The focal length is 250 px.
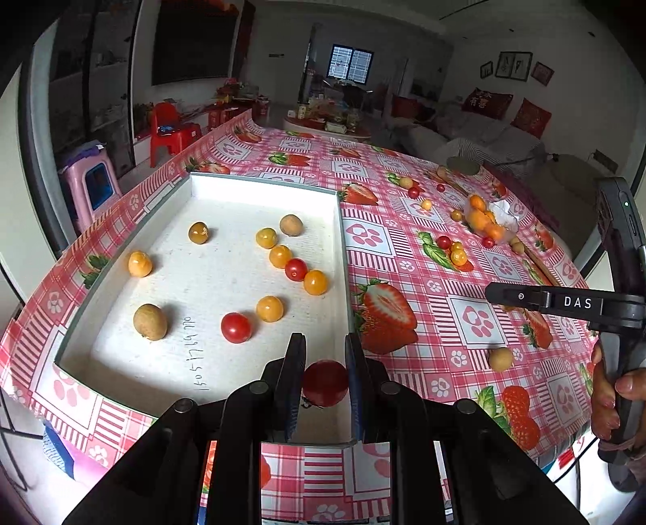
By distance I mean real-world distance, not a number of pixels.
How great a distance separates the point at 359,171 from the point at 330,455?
494 mm

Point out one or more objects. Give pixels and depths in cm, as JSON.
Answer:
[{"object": "white tray", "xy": [343, 242], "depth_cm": 23.6}]

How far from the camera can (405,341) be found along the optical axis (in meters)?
0.209

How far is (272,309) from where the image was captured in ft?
0.605

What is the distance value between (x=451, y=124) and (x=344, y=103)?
1588 millimetres

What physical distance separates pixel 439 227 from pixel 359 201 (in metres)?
0.141

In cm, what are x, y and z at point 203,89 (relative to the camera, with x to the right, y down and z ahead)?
(-155.1, -237.5, 221.6)

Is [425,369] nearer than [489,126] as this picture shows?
Yes

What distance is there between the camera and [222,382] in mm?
149

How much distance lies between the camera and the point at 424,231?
1.178 feet

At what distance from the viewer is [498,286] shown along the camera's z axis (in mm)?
177

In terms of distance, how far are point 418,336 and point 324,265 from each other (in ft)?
0.378

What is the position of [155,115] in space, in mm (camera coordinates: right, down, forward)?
(-1335, -1258, 1306)

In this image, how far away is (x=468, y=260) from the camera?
1.077 feet

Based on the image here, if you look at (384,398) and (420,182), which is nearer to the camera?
(384,398)

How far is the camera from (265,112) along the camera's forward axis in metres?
3.398

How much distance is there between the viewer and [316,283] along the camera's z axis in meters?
0.213

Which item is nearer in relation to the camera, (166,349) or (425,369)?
(166,349)
